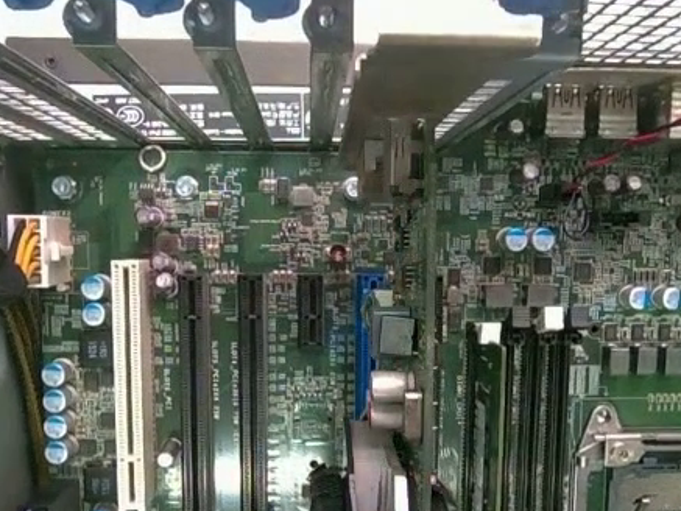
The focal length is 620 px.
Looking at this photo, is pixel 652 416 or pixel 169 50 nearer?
pixel 169 50

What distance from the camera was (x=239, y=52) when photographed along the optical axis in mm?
114

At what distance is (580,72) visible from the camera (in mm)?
187

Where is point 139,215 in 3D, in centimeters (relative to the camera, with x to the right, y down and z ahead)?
(-6.6, -1.3, 20.3)

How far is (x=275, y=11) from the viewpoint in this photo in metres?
0.103

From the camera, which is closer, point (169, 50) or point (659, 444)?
point (169, 50)

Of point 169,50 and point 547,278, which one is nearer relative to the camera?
point 169,50

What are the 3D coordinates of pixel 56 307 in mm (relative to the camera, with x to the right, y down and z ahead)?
(-99, 18, 213)

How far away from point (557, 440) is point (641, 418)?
33 mm

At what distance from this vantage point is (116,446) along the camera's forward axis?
0.213 meters

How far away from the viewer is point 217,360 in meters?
0.214

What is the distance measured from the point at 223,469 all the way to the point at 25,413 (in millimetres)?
72

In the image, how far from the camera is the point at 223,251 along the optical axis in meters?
0.215

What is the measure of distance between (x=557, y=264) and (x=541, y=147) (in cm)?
4.2

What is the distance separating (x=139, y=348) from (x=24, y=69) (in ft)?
0.346

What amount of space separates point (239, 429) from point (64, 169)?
108mm

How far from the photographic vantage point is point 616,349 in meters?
0.216

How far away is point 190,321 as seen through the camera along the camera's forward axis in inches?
8.28

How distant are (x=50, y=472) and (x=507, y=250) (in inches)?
7.11

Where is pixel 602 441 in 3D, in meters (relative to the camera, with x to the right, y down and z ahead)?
(0.097, 0.069, 0.221)

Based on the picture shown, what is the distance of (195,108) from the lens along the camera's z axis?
0.520ft
